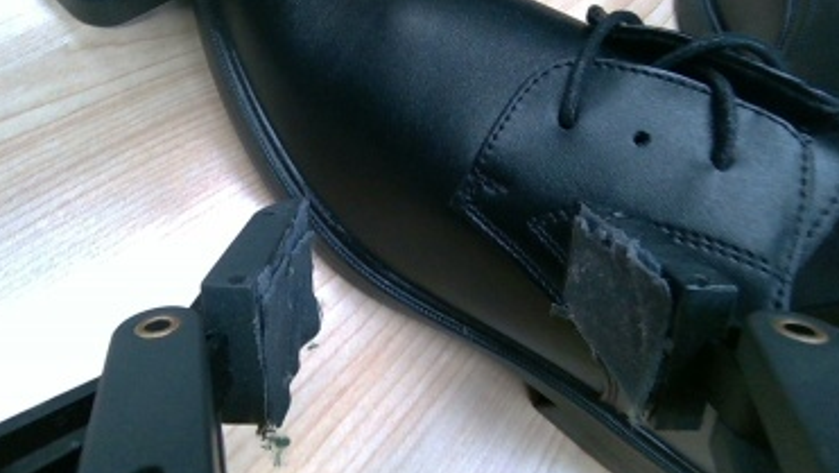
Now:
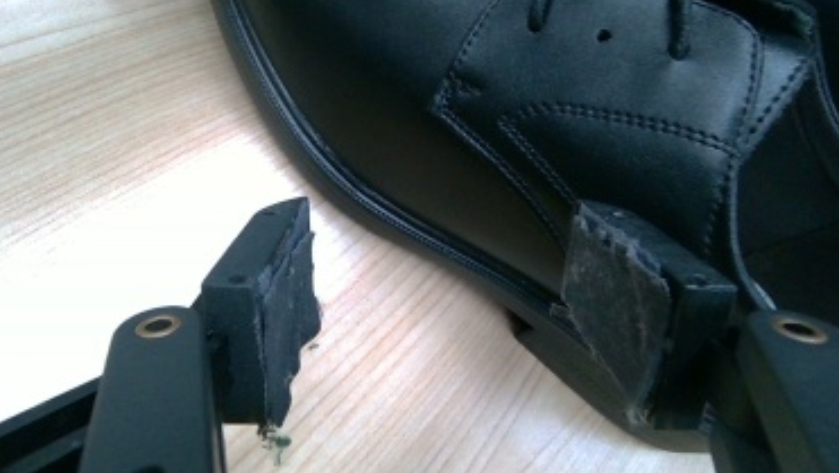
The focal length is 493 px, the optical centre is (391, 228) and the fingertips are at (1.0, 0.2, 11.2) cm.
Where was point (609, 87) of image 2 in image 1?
[647, 194]
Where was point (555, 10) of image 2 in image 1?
[587, 106]
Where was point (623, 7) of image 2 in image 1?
[661, 109]
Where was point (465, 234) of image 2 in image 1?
[485, 319]
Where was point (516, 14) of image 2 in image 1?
[546, 108]
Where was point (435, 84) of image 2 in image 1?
[458, 178]
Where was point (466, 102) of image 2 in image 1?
[492, 200]
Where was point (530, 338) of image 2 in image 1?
[549, 409]
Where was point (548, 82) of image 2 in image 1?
[580, 183]
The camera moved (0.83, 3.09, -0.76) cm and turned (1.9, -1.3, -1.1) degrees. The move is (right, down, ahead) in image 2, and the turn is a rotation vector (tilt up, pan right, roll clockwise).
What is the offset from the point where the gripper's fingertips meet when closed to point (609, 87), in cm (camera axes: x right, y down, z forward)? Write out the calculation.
Same point in image 1: (647, 194)
Lens distortion: small
With the camera's turn undone = (647, 194) rotated by (-1.9, 1.3, 1.1) degrees = (661, 215)
Parallax in y = 215 - 87 = 128 px
Pixels from centre = 215 - 228 = -13 px
Depth = (focal length × move down - pixels from centre × move ahead) / parallax = (493 × 3.09 - (-13) × (-0.76)) / 128 = (1523.37 - 9.88) / 128 = 1513.49 / 128 = 11.8 cm
Right of the camera = (x - centre x) × depth / focal length = (609 - 391) × 11.8 / 493 = 5.2 cm
Down from the camera = (y - centre y) × depth / focal length = (87 - 228) × 11.8 / 493 = -3.4 cm
Offset = (right, down, depth) - fingertips = (5.2, -3.4, 11.8) - (1.0, 0.2, 11.2) = (4.2, -3.6, 0.6) cm
Between the fingers? no
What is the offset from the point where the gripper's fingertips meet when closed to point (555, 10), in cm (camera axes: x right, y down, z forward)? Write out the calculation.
Same point in image 1: (587, 106)
Lens distortion: small
With the camera's turn undone = (587, 106) rotated by (-1.9, 1.3, 1.1) degrees = (601, 126)
Parallax in y = 126 - 10 = 116 px
Pixels from centre = 126 - 228 = -102 px
Depth = (focal length × move down - pixels from centre × move ahead) / parallax = (493 × 3.09 - (-102) × (-0.76)) / 116 = (1523.37 - 77.52) / 116 = 1445.85 / 116 = 12.5 cm
Right of the camera = (x - centre x) × depth / focal length = (555 - 391) × 12.5 / 493 = 4.2 cm
Down from the camera = (y - centre y) × depth / focal length = (10 - 228) × 12.5 / 493 = -5.5 cm
Offset = (right, down, depth) - fingertips = (4.2, -5.5, 12.5) - (1.0, 0.2, 11.2) = (3.2, -5.7, 1.3) cm
Between the fingers? no
